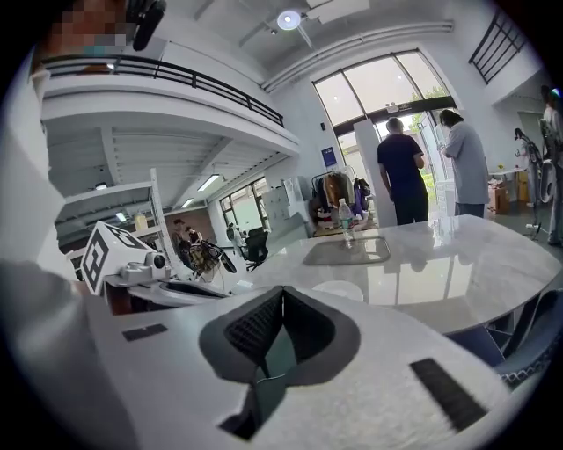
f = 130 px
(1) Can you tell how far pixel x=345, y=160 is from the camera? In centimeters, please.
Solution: 318.9 centimeters
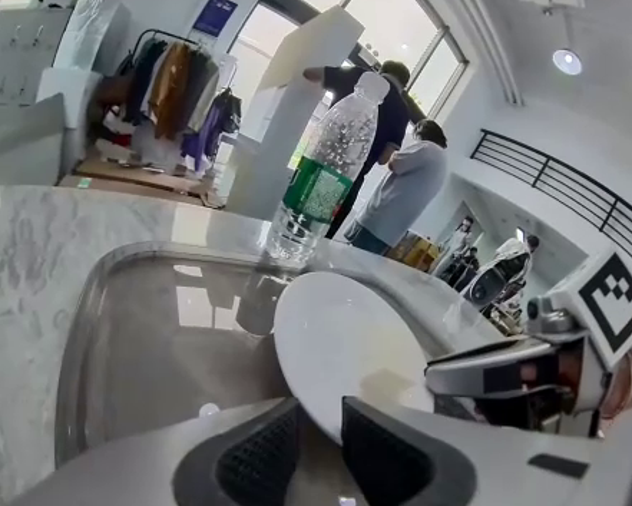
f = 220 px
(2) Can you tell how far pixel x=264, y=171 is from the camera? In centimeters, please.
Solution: 145.0 centimeters
